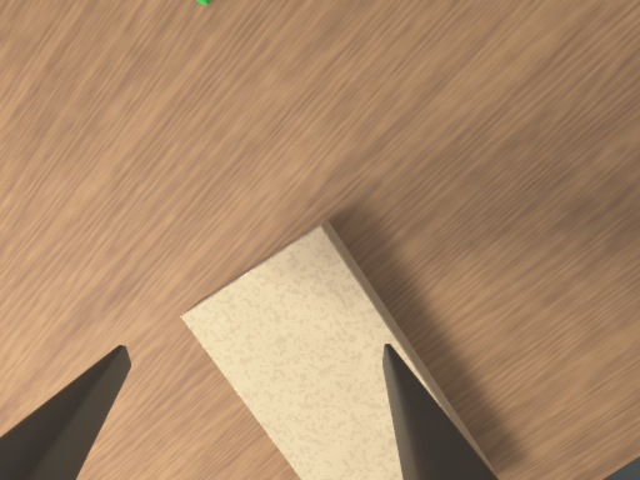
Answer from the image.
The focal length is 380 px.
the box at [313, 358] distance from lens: 208 mm
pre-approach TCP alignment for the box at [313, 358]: Right 21 mm, down 49 mm
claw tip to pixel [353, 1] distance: 176 mm
